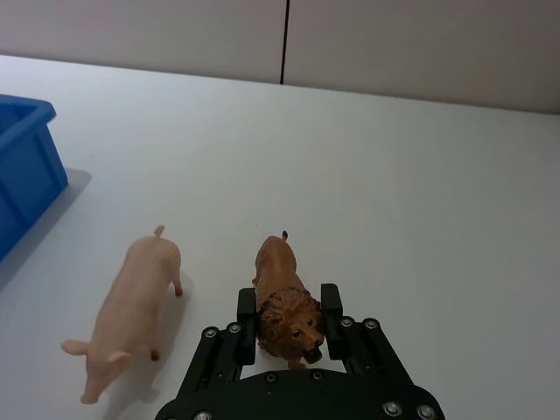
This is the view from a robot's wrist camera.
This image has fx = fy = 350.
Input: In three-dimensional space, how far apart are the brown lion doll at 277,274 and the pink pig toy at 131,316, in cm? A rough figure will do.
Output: About 7 cm
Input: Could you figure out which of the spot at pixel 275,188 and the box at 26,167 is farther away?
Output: The spot at pixel 275,188
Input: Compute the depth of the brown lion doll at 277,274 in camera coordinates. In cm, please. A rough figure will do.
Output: About 17 cm
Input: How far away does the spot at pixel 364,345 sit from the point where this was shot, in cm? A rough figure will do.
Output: About 13 cm
